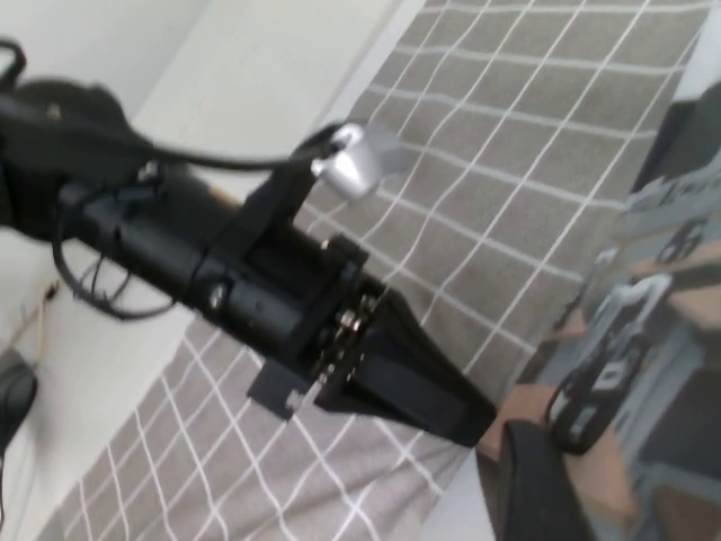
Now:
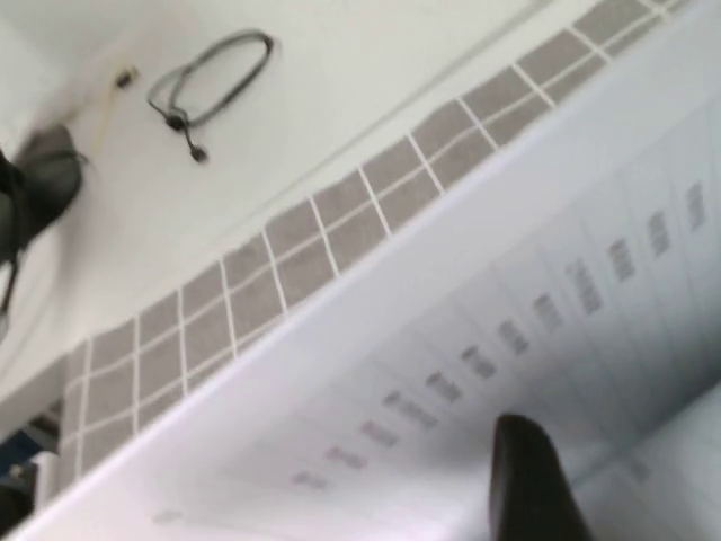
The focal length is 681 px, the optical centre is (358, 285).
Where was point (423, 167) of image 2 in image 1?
hidden
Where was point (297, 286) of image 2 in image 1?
[216, 360]
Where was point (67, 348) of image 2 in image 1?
[58, 503]
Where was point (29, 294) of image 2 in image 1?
[17, 484]
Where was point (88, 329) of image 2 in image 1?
[70, 480]
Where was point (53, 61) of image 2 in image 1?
out of view
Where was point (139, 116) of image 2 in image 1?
[70, 311]
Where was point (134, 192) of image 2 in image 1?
[81, 365]
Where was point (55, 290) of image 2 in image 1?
[37, 469]
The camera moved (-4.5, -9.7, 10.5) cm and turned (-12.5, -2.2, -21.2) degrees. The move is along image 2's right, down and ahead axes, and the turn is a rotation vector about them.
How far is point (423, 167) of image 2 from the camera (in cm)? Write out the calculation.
In image 1: hidden, so can't triangulate
Estimated depth ≈ 42.4 cm
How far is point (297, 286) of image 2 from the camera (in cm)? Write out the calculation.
In image 1: (216, 360)
Lens distortion: small
With the camera's turn undone = (216, 360) rotated by (12.5, 2.2, 21.2) degrees = (251, 162)
Shift in y = 162 − 286 = -124 px
Pixels from centre = 162 − 285 = -123 px
Depth = (focal length × move down − pixels from centre × move ahead) / shift = (681 × (-9.7) − (-123) × 10.5) / (-124) = (-6605.7 − (-1291.5)) / (-124) = -5314.2 / (-124) = 42.9 cm
